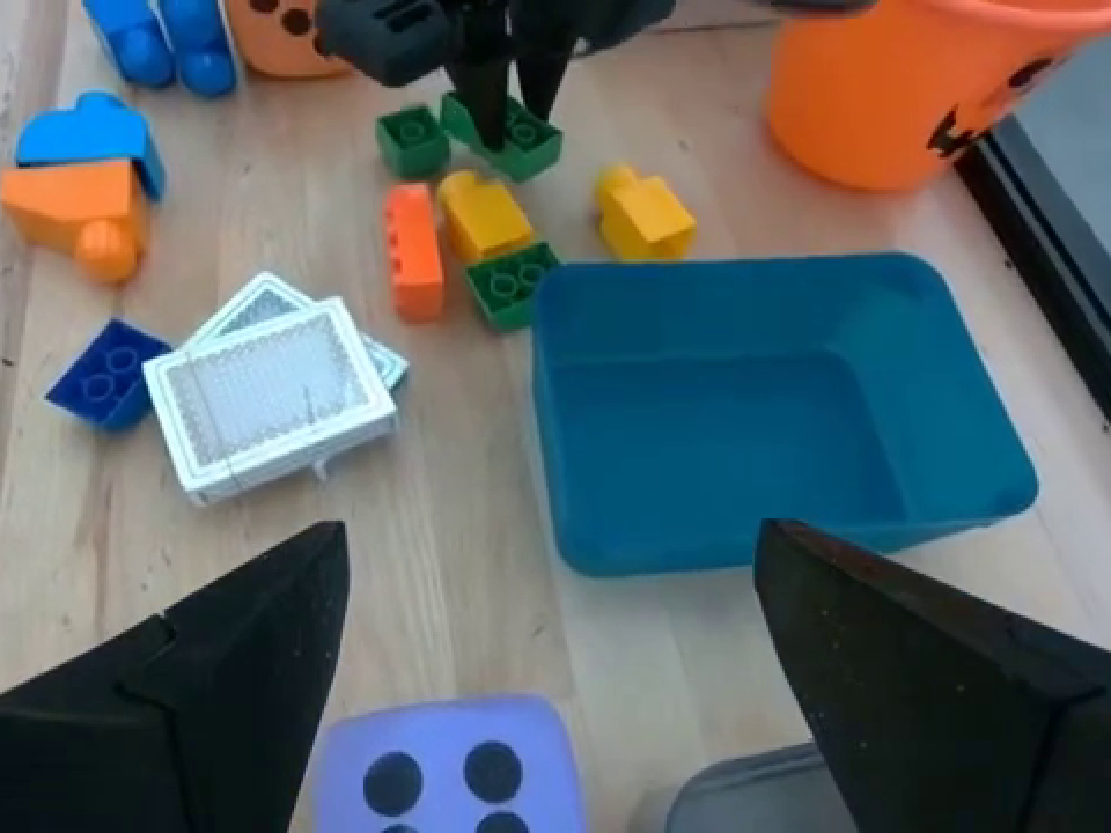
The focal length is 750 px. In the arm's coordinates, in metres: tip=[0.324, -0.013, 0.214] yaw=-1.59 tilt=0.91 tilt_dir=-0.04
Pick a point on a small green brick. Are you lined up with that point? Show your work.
Small green brick: pixel (410, 135)
Spot straight below the gripper: (500, 716)
Error right in the image ≈ -0.045 m
Error up in the image ≈ 0.311 m
Image right, in the arm's axes = (cos(yaw), sin(yaw)) = (cos(-1.59), sin(-1.59)) = (-0.019, -1.000)
Image up, in the arm's axes = (-sin(yaw), cos(yaw)) = (1.000, -0.019)
Move = error right × image right + error up × image up = -0.045 × (-0.019, -1.000) + 0.311 × (1.000, -0.019) = (0.312, 0.039) m
Goal = tip + move = (0.324, -0.013) + (0.312, 0.039) = (0.636, 0.026) m
Distance to move = √(0.312² + 0.039²) = 0.314 m
Lined up (within 0.02 m)? 0.314 ≥ 0.02, so no
